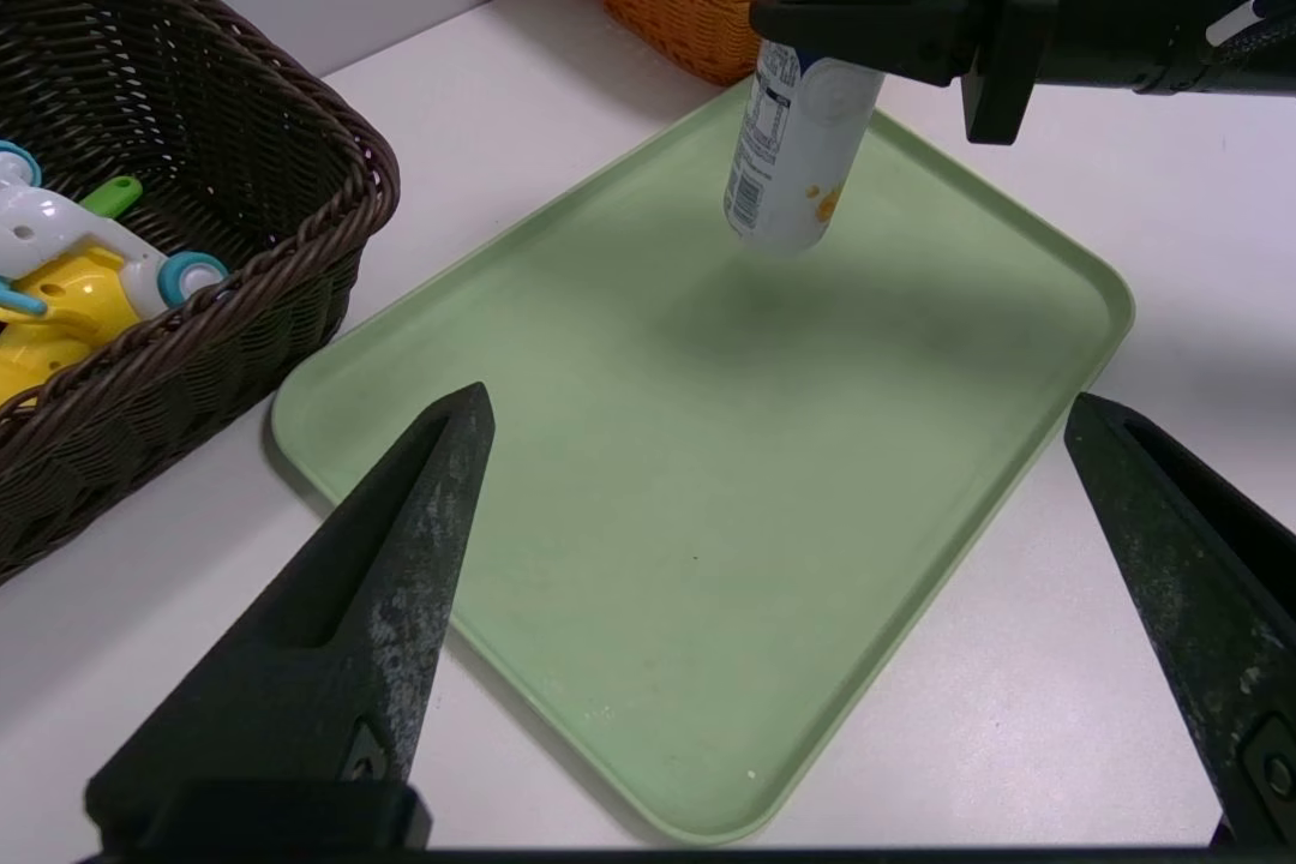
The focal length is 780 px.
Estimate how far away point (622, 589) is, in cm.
31.9
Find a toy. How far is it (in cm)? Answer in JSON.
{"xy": [60, 274], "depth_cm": 27.7}
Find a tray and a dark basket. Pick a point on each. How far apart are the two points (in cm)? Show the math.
Tray: pixel (780, 418), depth ≈ 37.0 cm
Dark basket: pixel (139, 88), depth ≈ 33.8 cm
Offset in the image plane ≈ 32.0 cm
Depth offset = 37.0 − 33.8 = 3.2 cm
Total distance = √(offset in the image plane² + depth offset²) = √(32.0² + 3.2²) = 32.2 cm
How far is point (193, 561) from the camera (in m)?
0.30
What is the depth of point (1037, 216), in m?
0.45
